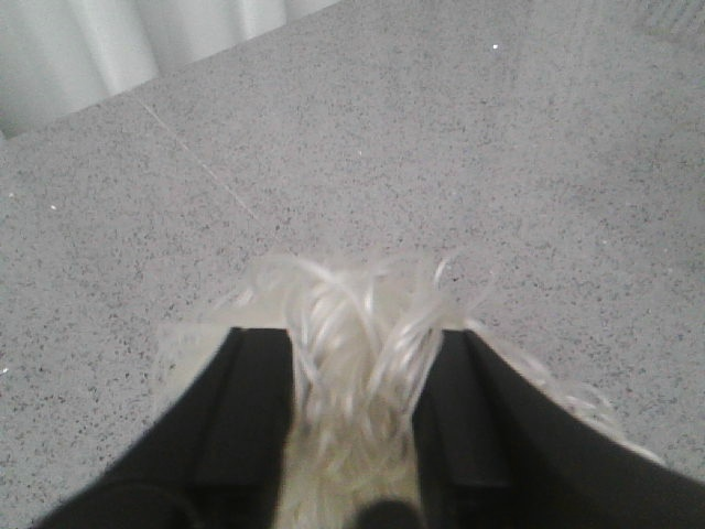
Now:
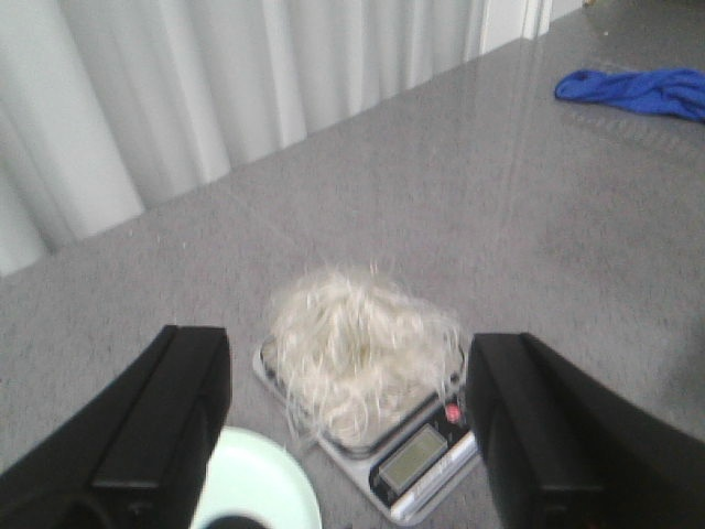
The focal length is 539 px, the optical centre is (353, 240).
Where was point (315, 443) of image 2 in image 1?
out of view
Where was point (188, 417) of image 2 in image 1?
on the gripper
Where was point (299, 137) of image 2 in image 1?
[273, 22]
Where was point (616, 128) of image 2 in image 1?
out of view
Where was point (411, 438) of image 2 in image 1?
out of view
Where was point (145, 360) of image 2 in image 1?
on the gripper
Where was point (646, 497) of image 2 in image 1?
on the gripper
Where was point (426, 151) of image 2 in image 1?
[482, 48]
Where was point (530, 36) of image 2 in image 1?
out of view
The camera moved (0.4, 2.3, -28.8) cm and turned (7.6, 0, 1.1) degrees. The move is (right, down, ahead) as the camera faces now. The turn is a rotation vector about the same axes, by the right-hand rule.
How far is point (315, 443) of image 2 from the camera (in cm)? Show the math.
In image 1: out of view, so can't triangulate
Depth by eye ≈ 44.7 cm
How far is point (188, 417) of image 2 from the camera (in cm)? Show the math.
In image 1: it moves with the camera, so can't triangulate
Depth by eye ≈ 8.5 cm
